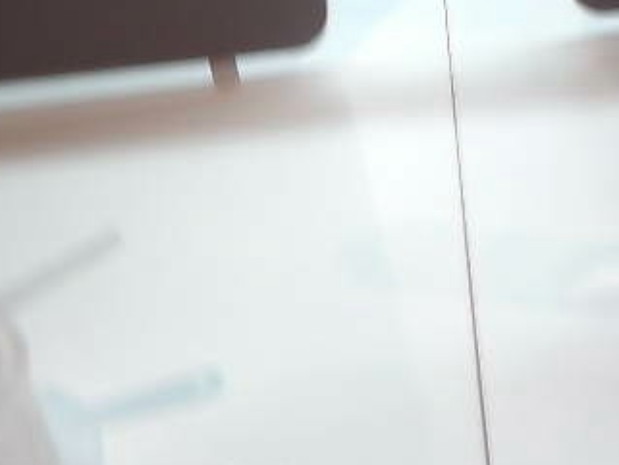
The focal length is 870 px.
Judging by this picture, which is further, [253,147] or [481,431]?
[253,147]

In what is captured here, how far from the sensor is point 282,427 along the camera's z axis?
1.416 feet

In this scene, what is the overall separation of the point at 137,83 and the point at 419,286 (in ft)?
1.365

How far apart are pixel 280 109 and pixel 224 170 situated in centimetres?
9.4

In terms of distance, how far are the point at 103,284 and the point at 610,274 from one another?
0.304m

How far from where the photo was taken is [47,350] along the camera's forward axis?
20.35 inches

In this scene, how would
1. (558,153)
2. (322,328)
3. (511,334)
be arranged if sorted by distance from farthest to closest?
(558,153)
(322,328)
(511,334)

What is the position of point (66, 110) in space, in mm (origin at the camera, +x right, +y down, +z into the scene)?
(-216, -108, 786)

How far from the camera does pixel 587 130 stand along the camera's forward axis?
1.941ft

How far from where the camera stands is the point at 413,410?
0.421 m

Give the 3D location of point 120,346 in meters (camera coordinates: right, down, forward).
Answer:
(-0.106, 0.063, 0.507)

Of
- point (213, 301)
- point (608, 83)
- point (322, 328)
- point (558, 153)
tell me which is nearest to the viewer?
point (322, 328)

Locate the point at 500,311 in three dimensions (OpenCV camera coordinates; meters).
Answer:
(0.101, 0.042, 0.464)

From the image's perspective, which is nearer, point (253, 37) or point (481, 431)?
point (481, 431)

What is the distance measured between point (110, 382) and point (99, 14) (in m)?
0.377

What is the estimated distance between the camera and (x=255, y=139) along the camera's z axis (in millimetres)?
675

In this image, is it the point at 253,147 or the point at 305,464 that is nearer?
the point at 305,464

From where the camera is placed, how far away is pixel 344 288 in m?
0.506

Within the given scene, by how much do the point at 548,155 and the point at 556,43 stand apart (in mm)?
176

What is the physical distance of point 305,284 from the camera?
0.517m

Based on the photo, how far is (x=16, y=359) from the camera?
0.406 meters

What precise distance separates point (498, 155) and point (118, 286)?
10.35 inches

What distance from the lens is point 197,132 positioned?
0.706m
